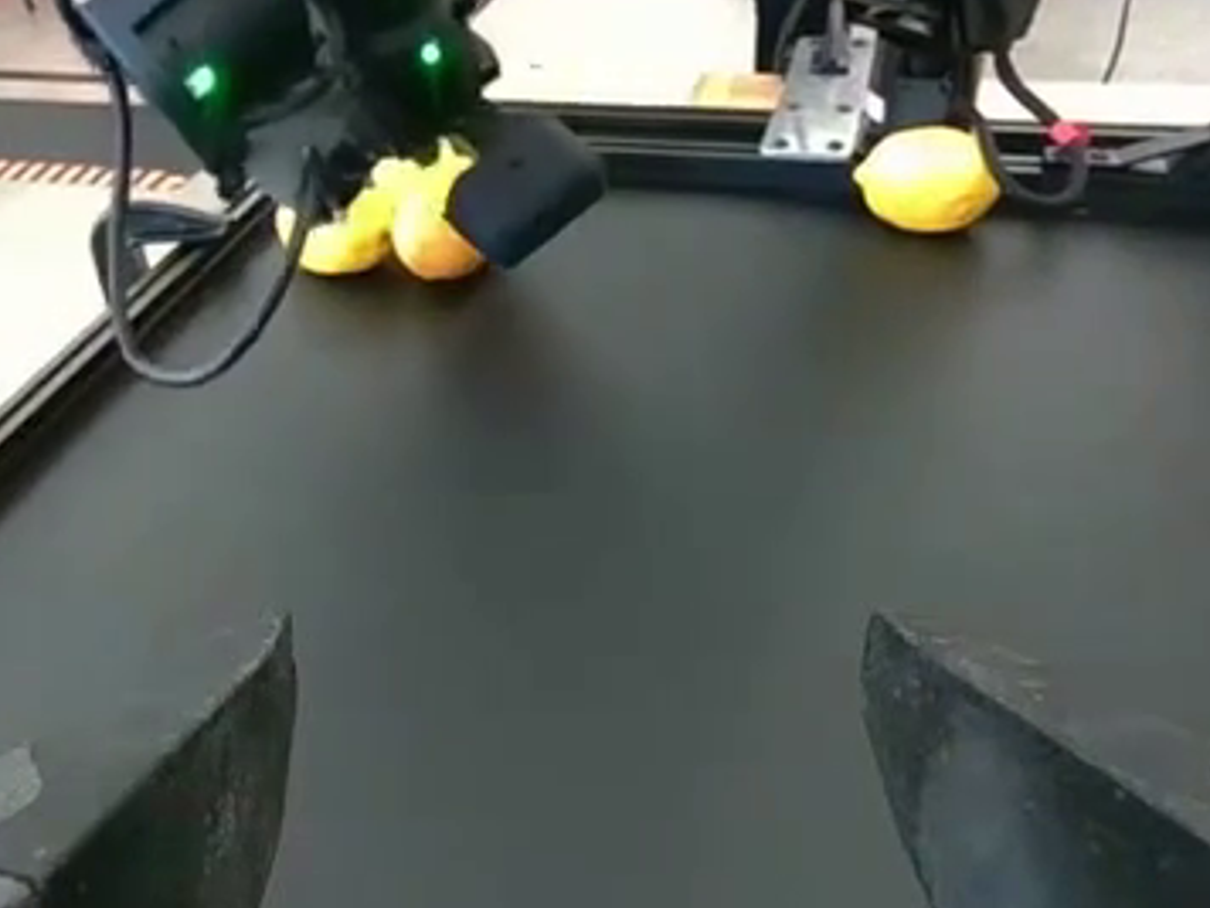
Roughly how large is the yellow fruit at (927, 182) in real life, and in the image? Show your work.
Physical size ≈ 5.9 cm
Opposite edges: (901, 129), (951, 230)
Size in pixels = √((951 - 901)² + (230 - 129)²) = 113 px
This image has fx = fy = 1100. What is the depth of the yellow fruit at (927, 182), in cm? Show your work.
Depth = focal length · physical size / size in pixels = 1100 · 5.9 / 113 = 57.4 cm
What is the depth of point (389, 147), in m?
0.468
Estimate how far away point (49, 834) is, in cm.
6.4
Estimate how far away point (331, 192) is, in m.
0.458
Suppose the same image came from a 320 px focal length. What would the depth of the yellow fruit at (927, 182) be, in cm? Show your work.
Depth = focal length · physical size / size in pixels = 320 · 5.9 / 113 = 16.7 cm
